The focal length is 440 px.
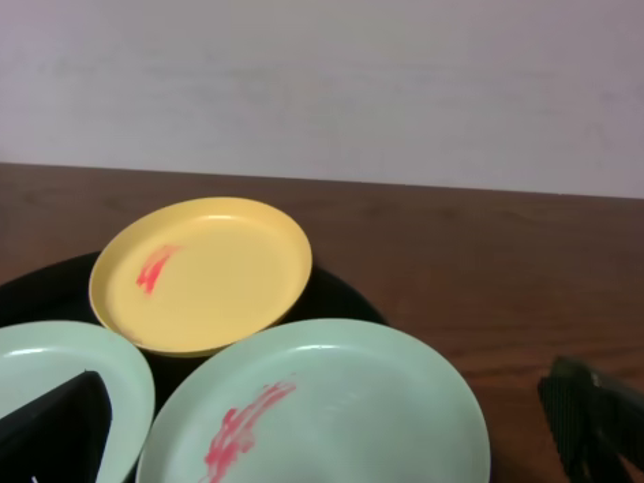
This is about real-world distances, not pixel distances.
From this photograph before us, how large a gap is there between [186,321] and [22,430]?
0.943 feet

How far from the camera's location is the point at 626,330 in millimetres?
366

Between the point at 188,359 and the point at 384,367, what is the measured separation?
0.460 ft

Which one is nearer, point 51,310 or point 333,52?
point 51,310

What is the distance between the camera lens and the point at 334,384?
0.29 metres

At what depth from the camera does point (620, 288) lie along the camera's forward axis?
0.41 m

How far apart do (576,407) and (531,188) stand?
1.883 feet

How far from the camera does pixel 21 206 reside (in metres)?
0.54

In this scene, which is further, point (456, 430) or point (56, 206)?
point (56, 206)

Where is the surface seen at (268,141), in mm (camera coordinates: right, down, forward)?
(-73, -136, 599)

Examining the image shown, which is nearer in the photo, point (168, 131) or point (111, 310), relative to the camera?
point (111, 310)

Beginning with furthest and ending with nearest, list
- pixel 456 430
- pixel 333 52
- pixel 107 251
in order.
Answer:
pixel 333 52 > pixel 107 251 > pixel 456 430

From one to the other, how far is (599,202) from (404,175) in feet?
0.82

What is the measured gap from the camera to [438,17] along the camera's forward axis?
50.5 cm

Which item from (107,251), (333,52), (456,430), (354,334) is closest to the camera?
(456,430)

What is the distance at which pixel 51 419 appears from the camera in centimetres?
7.6

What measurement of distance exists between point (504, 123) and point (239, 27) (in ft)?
1.14

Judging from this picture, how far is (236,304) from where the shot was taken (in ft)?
1.18

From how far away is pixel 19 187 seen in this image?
0.58 m

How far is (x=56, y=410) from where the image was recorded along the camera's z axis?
78 mm

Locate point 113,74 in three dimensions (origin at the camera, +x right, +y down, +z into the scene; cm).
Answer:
(-27.4, -22.0, 57.4)

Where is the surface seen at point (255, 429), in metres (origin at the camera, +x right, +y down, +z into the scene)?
(-0.040, 0.114, 0.269)

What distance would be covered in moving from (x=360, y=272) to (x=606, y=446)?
0.35m
